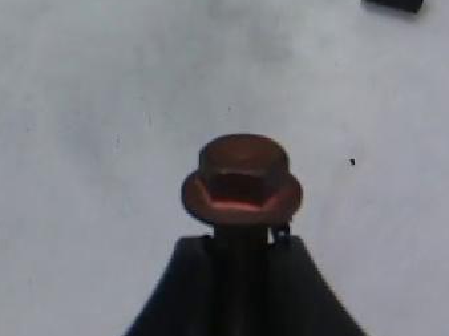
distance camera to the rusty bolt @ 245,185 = 9.8 centimetres
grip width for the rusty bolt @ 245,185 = 1.8 centimetres
